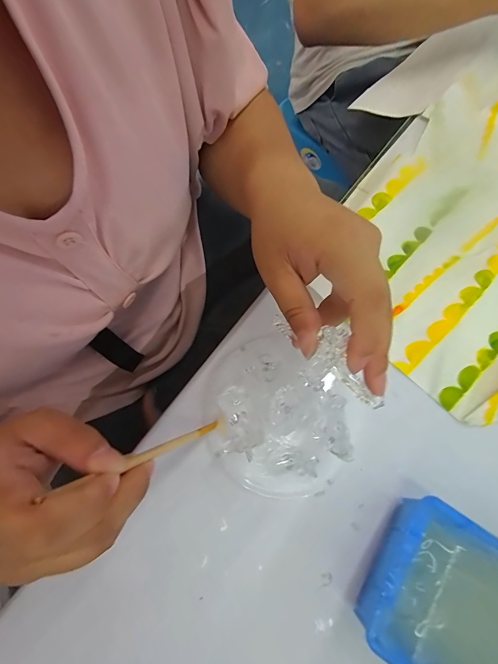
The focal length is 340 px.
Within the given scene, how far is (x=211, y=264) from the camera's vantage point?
480mm

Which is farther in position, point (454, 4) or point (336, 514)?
point (454, 4)

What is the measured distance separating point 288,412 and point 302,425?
1.4cm

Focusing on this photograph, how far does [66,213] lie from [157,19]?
0.438 ft

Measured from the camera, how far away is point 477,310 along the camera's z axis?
325mm

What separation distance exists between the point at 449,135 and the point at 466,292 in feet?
0.722

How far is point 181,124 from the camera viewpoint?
261 millimetres

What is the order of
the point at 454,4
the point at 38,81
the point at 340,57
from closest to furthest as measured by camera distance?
1. the point at 38,81
2. the point at 454,4
3. the point at 340,57

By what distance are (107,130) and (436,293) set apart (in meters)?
0.301

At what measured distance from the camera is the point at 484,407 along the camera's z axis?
28.7 cm

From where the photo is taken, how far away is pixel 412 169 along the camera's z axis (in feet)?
1.191

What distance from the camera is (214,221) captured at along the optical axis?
460 mm

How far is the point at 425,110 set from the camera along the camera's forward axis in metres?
0.424

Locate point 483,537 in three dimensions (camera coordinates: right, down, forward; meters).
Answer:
(0.148, 0.129, 0.215)

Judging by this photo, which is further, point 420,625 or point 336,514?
point 336,514

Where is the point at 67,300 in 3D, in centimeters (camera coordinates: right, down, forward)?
(-12.3, -2.1, 23.2)

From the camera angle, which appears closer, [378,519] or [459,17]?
[378,519]

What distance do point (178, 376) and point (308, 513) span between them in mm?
275

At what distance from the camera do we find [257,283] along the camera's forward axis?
1.524 feet

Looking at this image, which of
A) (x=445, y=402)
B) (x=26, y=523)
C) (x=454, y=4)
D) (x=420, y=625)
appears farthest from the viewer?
(x=454, y=4)

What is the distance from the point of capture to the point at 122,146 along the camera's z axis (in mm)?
210

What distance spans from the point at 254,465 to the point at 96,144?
24.5 cm

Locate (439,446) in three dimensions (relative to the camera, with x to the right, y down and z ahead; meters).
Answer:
(0.158, 0.095, 0.284)
